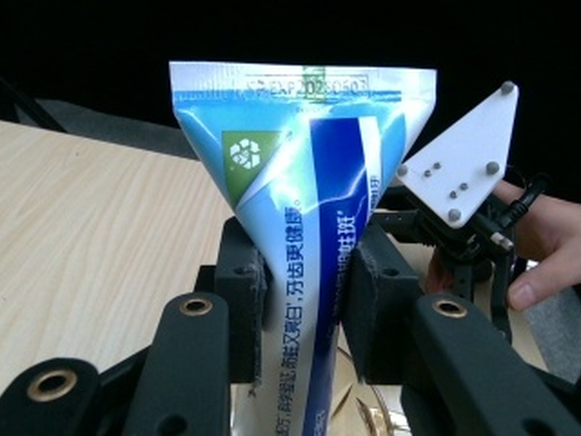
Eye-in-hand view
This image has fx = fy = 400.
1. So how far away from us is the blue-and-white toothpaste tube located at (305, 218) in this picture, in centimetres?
8.5 centimetres.
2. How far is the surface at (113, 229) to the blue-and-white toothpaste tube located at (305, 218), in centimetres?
27.6 centimetres.
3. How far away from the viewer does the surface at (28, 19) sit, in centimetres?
120.5 centimetres.
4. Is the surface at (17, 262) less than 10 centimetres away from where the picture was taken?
No.
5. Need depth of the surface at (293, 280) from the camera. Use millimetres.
87 millimetres.
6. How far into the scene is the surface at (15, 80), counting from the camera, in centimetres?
126.6 centimetres.
